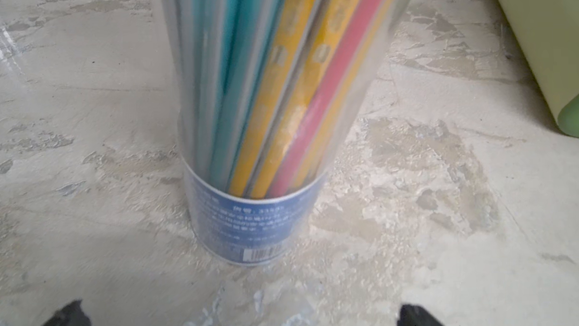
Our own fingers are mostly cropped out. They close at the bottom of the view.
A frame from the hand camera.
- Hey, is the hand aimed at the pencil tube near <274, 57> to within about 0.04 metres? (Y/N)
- N.
